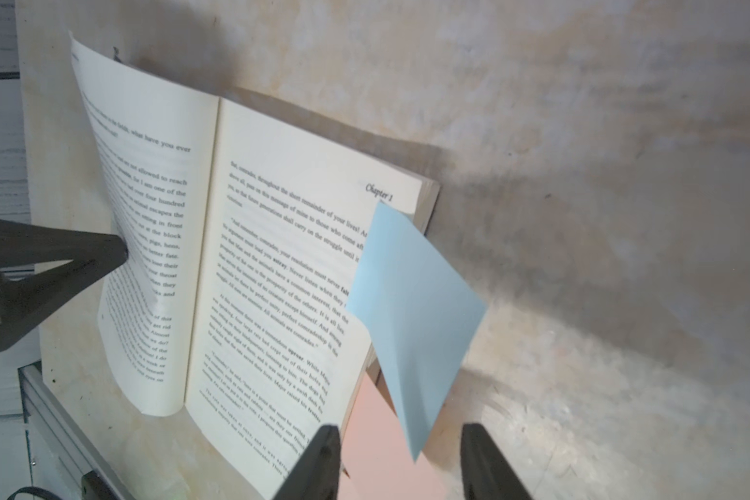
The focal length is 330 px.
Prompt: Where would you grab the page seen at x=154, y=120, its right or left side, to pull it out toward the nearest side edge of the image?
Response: left

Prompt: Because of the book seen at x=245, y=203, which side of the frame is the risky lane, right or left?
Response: left

